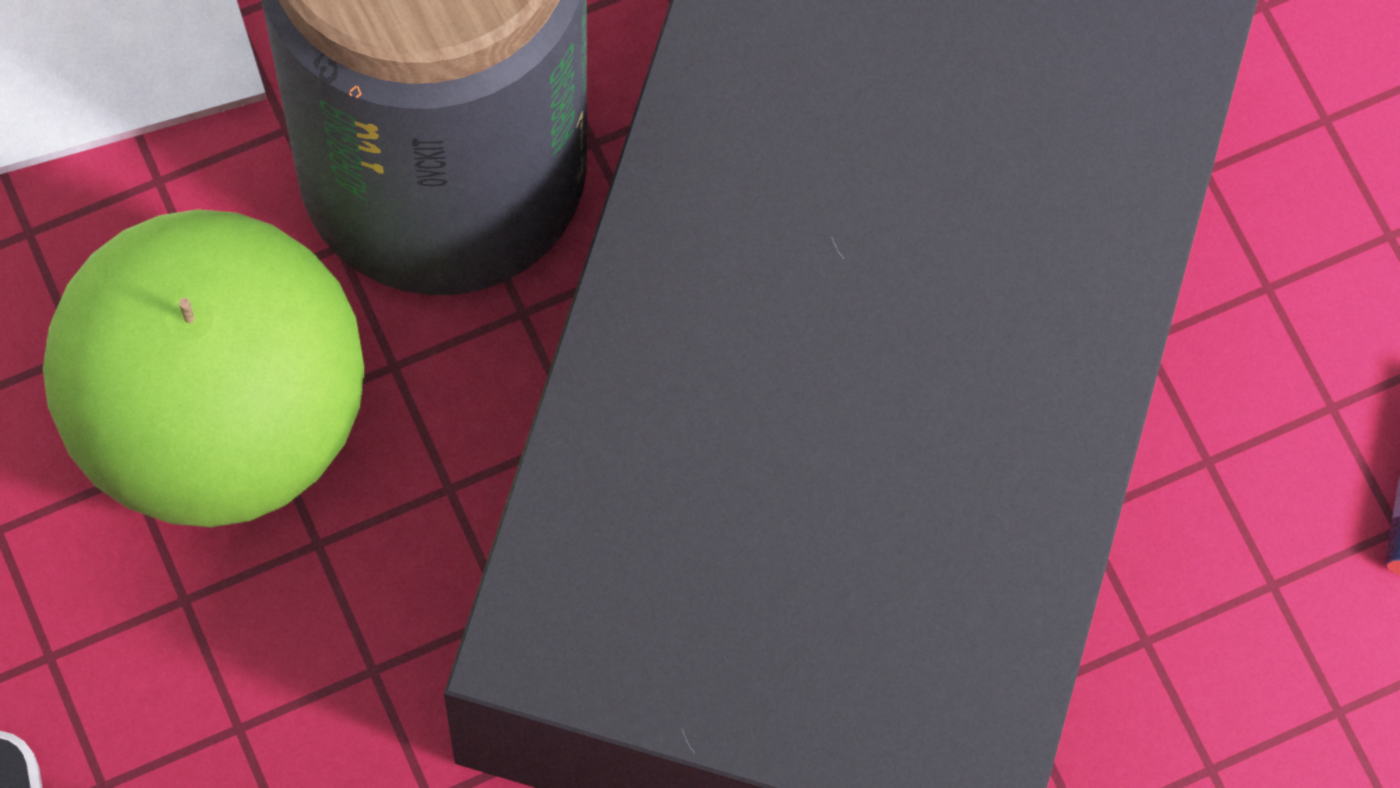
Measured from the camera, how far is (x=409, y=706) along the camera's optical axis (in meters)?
0.877

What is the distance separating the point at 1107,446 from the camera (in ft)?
2.723

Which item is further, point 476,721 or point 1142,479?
point 1142,479

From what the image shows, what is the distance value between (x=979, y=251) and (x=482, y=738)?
16.2 cm

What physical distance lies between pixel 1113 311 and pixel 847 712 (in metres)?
0.115

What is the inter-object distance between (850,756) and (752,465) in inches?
2.80

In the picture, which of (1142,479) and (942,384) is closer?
(942,384)

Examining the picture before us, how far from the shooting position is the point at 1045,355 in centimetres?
83.7

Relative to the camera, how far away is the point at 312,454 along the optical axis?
0.851 meters

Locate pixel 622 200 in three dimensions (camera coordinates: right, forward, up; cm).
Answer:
(-1.8, 84.6, 4.5)

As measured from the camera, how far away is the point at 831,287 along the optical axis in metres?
0.841

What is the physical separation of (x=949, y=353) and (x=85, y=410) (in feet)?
0.659

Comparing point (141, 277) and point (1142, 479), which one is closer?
point (141, 277)

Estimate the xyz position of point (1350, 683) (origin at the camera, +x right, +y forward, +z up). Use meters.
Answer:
(0.159, 0.886, -0.071)

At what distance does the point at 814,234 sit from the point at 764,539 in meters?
0.075

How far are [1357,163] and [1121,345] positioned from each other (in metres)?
0.127

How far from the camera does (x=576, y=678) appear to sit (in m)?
0.808

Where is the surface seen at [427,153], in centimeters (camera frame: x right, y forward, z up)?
(-6.2, 82.0, 5.4)

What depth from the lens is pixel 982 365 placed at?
0.835 metres

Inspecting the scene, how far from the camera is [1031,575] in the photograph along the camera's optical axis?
2.688 feet

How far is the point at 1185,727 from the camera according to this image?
88.1 cm
